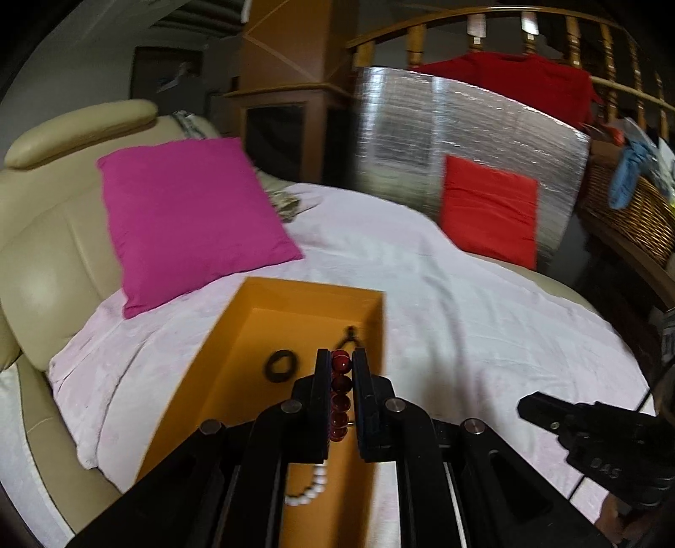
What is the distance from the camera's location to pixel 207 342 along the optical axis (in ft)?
0.872

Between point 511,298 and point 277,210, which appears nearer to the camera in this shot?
point 511,298

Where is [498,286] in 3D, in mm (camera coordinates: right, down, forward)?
(380, -8, 529)

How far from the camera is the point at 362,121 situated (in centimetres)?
90.1

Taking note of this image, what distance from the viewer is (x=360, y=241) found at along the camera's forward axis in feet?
2.048

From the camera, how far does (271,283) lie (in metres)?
0.365

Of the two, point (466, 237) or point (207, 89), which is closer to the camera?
point (466, 237)

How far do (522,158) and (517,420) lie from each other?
38.61 inches

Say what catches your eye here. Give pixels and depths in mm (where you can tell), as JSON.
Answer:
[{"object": "red bead bracelet", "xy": [341, 386]}, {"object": "black ring", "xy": [282, 366]}, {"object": "orange box", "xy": [220, 358], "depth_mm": 296}]

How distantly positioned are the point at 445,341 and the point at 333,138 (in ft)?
2.919

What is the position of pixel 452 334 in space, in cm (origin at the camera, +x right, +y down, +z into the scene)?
(18.4, 7.2, 38.2)

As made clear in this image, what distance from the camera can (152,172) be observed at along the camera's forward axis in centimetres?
37.5

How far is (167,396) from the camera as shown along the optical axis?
0.844ft

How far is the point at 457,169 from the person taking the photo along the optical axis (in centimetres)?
83.1

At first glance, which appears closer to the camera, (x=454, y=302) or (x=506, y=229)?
(x=454, y=302)

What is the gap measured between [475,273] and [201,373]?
0.598 meters

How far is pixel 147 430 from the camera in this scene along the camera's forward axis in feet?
0.705

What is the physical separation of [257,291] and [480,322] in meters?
0.384
